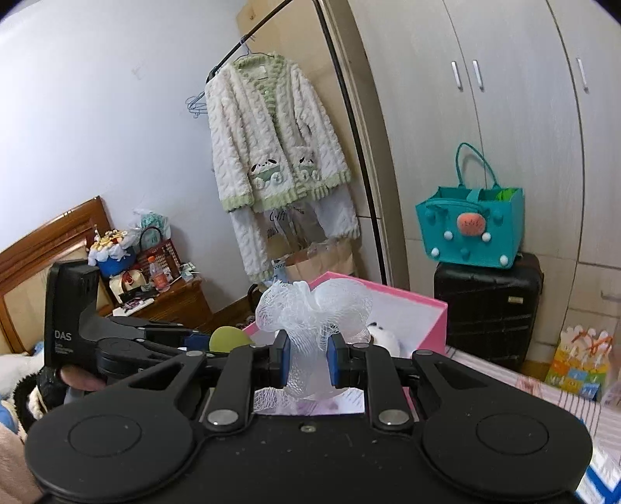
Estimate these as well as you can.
Say which is more distant from the camera: the point at (177, 320) or the point at (417, 196).
Answer:
the point at (177, 320)
Camera distance of the point at (125, 306)? Roughly is fine. Don't use digits.
Answer:
one thousand one hundred forty-eight millimetres
How far into the scene is the point at (140, 164), counting from the camera? Roughly is fine. Don't use digits.
Answer:
one thousand two hundred sixty-seven millimetres
How far is the point at (137, 285) from where the picture was taken? Roughly is fine. Don't use digits.
Answer:
one thousand two hundred thirteen millimetres
The point at (418, 488) — depth? Roughly is fine. Don't use digits.
Answer:
thirty-five millimetres
Less than 700 millimetres from the camera: is that where the point at (64, 237) is?
Answer:
no
What's the as-the-crow-flies distance from the point at (418, 488) to the point at (64, 237)? Roughly is fine. Don't use digits.
Answer:
one thousand six hundred twenty-six millimetres
